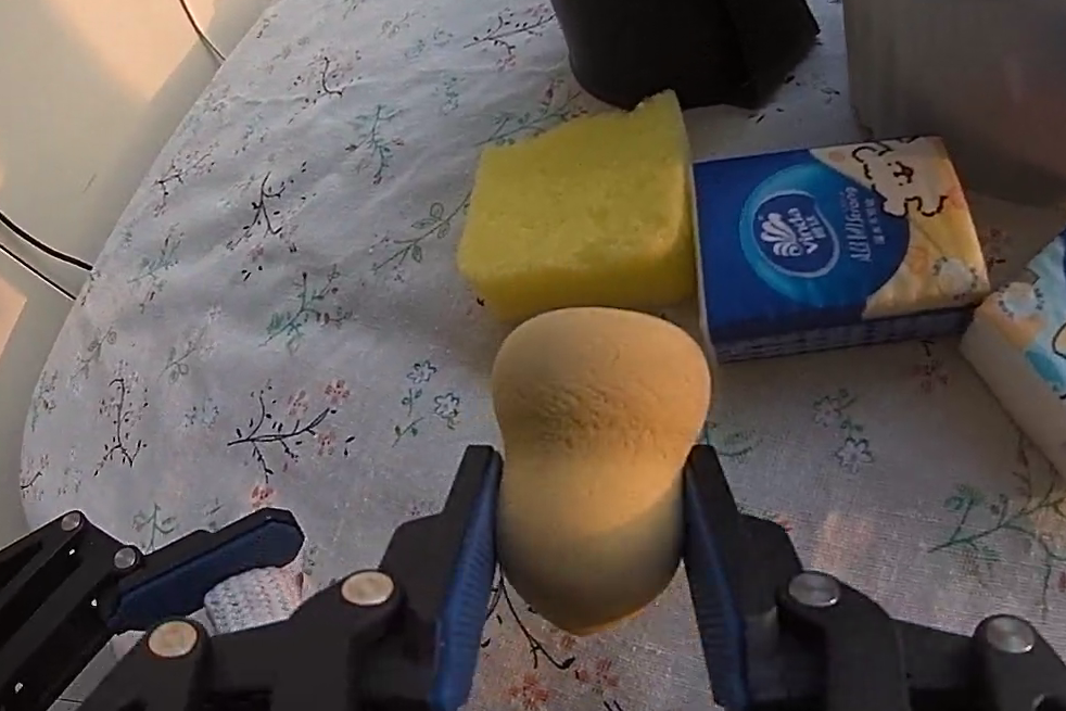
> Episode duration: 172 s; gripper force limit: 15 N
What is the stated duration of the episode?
172 s
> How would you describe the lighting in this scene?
Warm, uneven light falls across parts of the scene, leaving other areas in shadow.
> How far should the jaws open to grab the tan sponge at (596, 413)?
Roughly 3.1 cm.
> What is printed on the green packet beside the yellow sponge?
The packet is mainly blue, with the Vinda logo.
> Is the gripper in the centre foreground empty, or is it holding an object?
Holding an object
